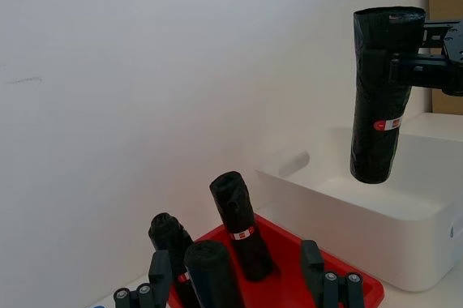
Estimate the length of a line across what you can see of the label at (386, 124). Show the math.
Real size ≈ 2.3 cm
Endpoints: (374, 127), (400, 122)
Size in the image = √((400 − 374)² + (127 − 122)²) = 26 px
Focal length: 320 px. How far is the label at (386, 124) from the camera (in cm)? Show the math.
Depth = focal length × real size / size in the image = 320 × 2.3 / 26 = 28.3 cm
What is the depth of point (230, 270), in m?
0.285
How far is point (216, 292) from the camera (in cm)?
27.9
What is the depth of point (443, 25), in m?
0.260
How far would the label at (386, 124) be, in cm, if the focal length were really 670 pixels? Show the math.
Depth = focal length × real size / size in the image = 670 × 2.3 / 26 = 59.3 cm
